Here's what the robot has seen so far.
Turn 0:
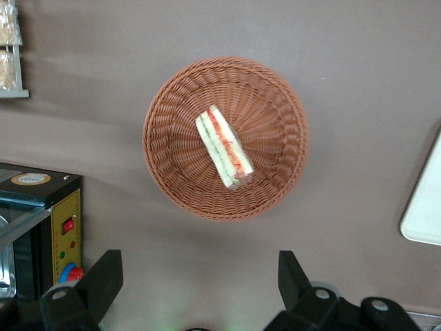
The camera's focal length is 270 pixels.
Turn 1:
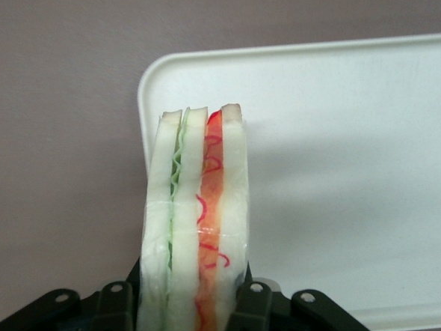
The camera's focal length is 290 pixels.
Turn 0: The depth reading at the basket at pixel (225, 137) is 17.4 inches.
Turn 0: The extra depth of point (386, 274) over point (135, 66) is 4.5 inches.
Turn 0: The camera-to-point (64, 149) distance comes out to 21.2 inches.
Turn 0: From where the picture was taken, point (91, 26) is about 18.5 inches away.
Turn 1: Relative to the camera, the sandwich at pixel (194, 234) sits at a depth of 4.7 inches.
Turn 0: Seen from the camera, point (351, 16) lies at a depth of 17.9 inches.
